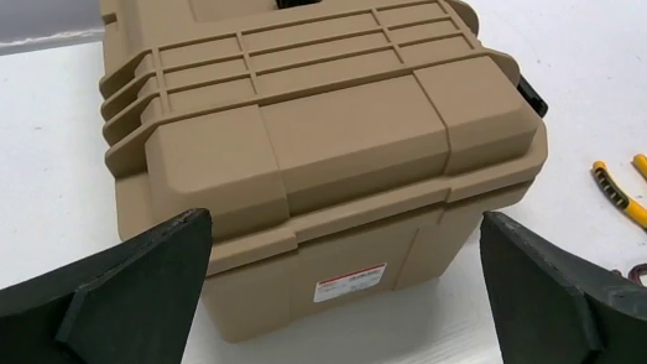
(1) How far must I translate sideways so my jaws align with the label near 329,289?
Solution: left 0.017m
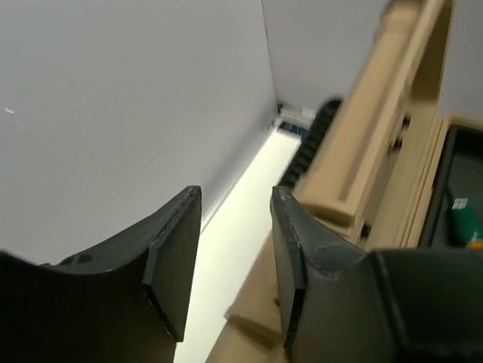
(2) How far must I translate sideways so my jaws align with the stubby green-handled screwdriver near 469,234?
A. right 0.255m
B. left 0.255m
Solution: A
